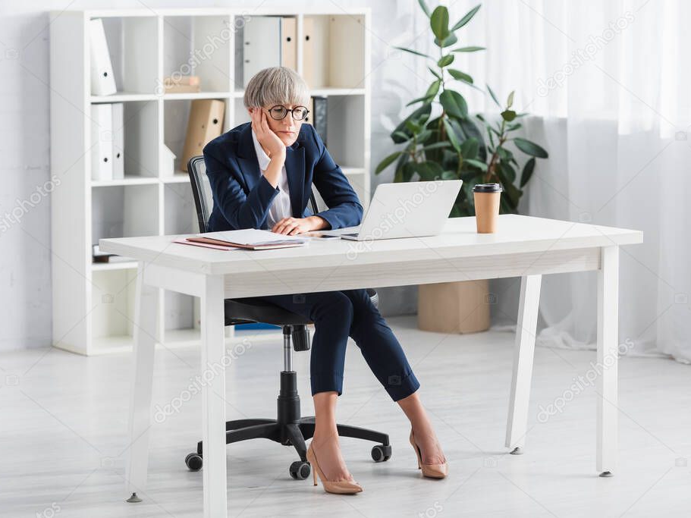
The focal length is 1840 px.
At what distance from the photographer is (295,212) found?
5302 millimetres

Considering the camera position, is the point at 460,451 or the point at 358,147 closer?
the point at 460,451

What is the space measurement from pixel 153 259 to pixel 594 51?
376 centimetres

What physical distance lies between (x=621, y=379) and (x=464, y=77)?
1.93 meters

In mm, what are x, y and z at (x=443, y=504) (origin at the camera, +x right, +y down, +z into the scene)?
(250, 627, 4703)

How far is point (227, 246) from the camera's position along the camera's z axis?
4373mm

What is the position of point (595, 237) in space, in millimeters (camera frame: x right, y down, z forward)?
(661, -56, 4864)

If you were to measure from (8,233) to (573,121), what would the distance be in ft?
8.06

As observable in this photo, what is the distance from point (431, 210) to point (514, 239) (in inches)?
9.1

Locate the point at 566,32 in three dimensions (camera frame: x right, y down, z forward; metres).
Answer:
(0.96, -0.98, 7.96)

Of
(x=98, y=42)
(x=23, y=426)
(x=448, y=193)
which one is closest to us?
(x=448, y=193)

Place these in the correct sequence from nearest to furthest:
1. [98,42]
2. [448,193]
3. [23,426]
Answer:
[448,193]
[23,426]
[98,42]

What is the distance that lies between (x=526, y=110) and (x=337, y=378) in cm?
395

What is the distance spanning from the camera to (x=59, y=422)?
19.6ft

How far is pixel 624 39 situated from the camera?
7.57 metres

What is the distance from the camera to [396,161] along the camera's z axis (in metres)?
9.07

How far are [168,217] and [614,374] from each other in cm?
372

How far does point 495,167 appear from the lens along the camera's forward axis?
8.35 metres

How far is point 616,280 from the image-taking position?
4.99 meters

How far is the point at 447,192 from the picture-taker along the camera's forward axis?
4637mm

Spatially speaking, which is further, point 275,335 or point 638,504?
point 275,335

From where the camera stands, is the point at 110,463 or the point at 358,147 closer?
the point at 110,463

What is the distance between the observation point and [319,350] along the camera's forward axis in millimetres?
4789
